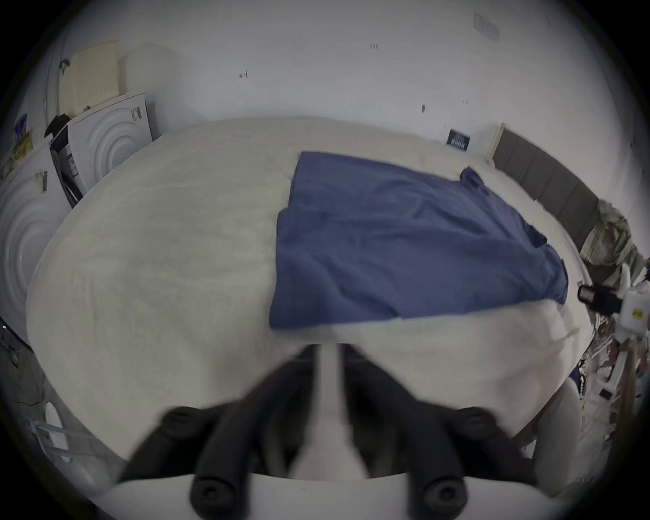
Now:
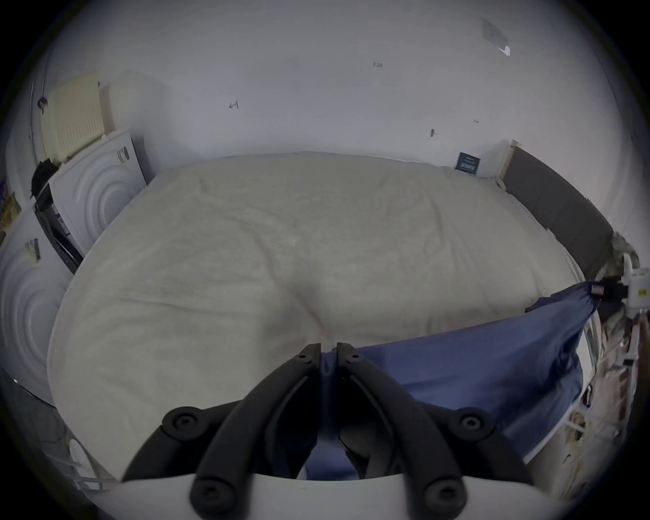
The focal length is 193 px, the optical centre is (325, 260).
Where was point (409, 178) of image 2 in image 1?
[399, 138]
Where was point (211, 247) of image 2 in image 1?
[218, 155]
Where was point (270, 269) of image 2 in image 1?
[270, 162]
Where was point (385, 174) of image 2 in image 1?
[377, 133]
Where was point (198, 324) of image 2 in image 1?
[197, 193]
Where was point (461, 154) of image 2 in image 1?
[451, 131]
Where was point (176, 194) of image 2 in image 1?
[185, 138]
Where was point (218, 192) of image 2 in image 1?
[226, 133]
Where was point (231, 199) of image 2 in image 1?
[238, 135]
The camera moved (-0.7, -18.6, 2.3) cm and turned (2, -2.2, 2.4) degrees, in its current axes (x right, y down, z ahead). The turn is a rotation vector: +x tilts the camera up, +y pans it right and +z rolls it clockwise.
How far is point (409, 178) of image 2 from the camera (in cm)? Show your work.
Same point in image 1: (399, 138)
Lens distortion: too large to triangulate
Depth by eye ≈ 64.1 cm
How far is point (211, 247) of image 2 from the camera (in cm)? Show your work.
Same point in image 1: (218, 155)
Lens distortion: too large to triangulate
Depth by eye ≈ 34.3 cm
